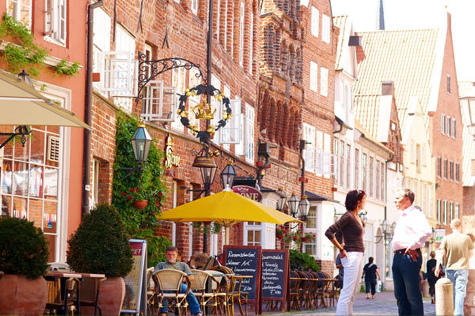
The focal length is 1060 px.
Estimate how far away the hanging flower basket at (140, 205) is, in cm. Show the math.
Endpoints: (133, 204), (147, 204)
Actual size ≈ 26.4 cm
Apparent size = 147 − 133 = 14 px
Distance from the camera = focal length × actual size ÷ apparent size = 1060 × 26.4 ÷ 14 = 1998.9 cm
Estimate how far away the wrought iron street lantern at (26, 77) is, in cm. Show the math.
Endpoints: (19, 72), (34, 88)
Actual size ≈ 28.6 cm
Apparent size = √((34 − 19)² + (88 − 72)²) = 22 px
Distance from the camera = focal length × actual size ÷ apparent size = 1060 × 28.6 ÷ 22 = 1378.0 cm
